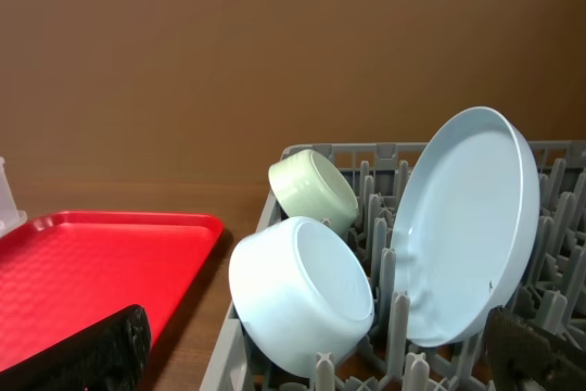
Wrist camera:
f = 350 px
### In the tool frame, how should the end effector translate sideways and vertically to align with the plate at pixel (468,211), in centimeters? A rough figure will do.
Move 12 centimeters to the right and 6 centimeters down.

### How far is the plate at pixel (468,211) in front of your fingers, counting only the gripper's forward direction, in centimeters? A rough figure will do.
Approximately 18 centimeters.

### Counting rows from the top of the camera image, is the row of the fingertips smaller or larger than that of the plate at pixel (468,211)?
The row number is larger for the fingertips.

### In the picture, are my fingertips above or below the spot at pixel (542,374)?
The fingertips appear above the spot at pixel (542,374) in the picture.

